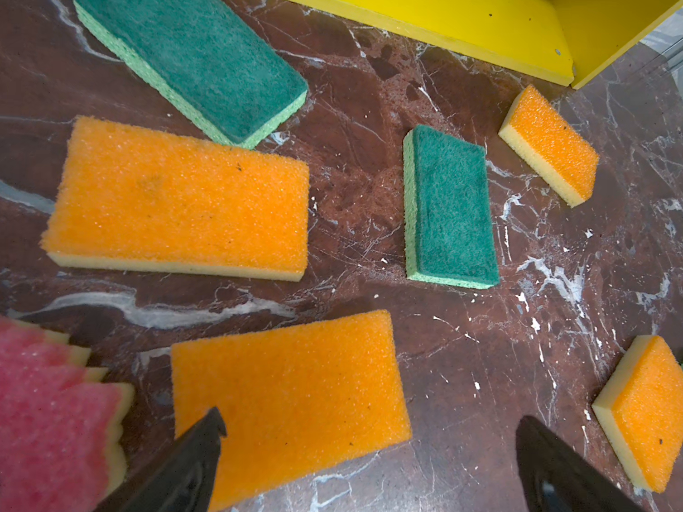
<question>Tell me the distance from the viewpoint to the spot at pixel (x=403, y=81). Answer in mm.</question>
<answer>281 mm</answer>
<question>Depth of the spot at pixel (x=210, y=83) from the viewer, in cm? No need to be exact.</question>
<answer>20 cm</answer>
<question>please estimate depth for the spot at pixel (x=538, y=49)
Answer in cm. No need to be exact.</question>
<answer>36 cm</answer>
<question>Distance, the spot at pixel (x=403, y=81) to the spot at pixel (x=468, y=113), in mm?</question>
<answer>75 mm</answer>
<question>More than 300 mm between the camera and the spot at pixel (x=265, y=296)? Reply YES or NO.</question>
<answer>NO</answer>
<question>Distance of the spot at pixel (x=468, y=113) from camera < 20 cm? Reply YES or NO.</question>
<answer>NO</answer>
